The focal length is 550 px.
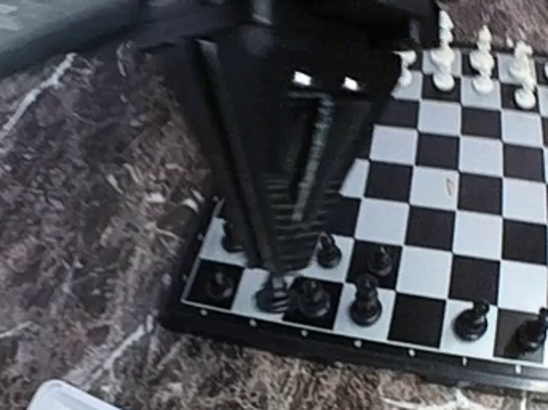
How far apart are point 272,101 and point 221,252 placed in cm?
20.8

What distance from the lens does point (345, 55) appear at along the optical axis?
0.543ft

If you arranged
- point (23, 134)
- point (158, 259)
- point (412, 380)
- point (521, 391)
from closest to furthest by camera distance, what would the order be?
point (521, 391) < point (412, 380) < point (158, 259) < point (23, 134)

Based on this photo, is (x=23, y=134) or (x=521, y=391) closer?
(x=521, y=391)

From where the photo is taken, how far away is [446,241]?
1.098ft

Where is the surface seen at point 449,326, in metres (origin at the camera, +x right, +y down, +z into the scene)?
(0.103, 0.069, 0.303)

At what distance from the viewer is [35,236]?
40.1 cm

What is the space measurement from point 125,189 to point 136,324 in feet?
0.386

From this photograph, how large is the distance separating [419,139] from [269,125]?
9.76 inches

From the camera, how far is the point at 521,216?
33.6 cm

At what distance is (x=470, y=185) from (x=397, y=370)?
13.5 cm

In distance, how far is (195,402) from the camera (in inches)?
12.33

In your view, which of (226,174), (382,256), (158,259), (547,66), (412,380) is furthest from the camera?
(547,66)

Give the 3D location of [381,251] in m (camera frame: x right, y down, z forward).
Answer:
(0.065, 0.028, 0.327)

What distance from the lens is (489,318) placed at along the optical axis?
301mm

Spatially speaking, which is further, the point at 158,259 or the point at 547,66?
the point at 547,66

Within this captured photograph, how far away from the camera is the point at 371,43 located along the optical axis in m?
0.169

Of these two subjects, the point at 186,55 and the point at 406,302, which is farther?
the point at 406,302

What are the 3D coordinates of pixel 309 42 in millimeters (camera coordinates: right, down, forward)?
(11, -47, 154)

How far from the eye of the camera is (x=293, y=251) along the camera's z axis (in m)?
0.187

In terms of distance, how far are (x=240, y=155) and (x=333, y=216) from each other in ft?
0.656

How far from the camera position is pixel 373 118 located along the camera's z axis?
18.7cm
